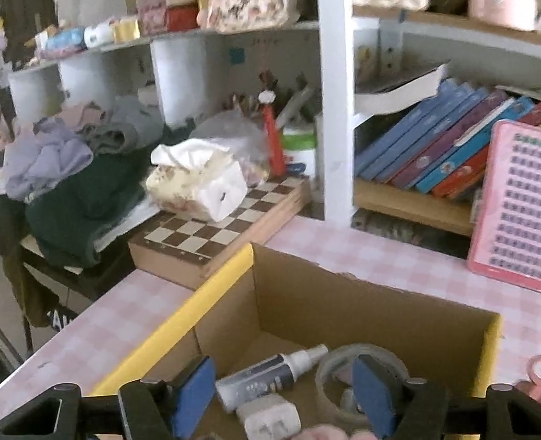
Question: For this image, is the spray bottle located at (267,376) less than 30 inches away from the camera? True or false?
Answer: true

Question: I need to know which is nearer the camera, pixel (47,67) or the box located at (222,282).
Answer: the box located at (222,282)

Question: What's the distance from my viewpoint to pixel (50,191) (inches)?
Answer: 23.9 inches

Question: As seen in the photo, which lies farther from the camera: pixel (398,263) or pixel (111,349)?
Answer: pixel (398,263)

